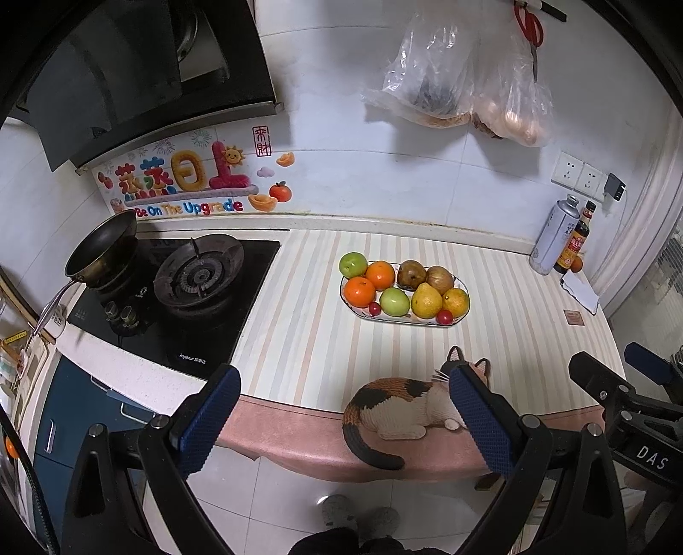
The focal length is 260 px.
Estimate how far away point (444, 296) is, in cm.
48.8
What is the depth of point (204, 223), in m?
0.731
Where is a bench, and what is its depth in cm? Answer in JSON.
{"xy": [299, 342], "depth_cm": 49.0}
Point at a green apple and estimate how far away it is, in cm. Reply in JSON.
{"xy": [353, 264], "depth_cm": 52.4}
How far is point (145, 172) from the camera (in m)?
0.602
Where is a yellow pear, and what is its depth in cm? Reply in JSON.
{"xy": [426, 300], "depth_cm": 47.2}
